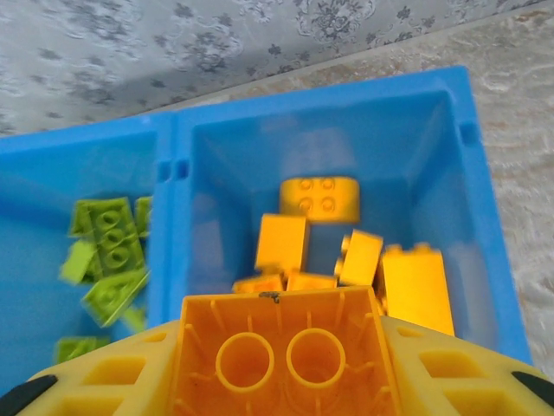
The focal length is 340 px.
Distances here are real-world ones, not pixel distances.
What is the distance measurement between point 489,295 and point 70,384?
0.15 m

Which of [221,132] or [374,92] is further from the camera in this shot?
[221,132]

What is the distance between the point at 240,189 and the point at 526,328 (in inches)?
8.59

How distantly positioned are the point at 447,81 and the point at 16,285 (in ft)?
0.96

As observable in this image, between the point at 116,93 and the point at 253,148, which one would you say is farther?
the point at 116,93

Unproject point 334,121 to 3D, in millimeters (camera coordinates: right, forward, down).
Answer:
(31, 186, -48)

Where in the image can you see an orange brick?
(281, 347)

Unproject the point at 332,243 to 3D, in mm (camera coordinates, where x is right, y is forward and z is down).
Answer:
(42, 258, 27)

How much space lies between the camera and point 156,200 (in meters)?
0.18

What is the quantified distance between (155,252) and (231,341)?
0.355 feet

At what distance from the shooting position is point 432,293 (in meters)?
0.18

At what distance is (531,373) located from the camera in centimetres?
6.2

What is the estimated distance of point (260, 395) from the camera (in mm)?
70

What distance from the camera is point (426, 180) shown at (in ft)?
0.70

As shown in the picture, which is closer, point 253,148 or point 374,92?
point 374,92

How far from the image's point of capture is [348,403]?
0.250 feet

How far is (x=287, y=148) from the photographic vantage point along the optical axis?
213mm

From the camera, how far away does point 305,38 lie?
0.978ft
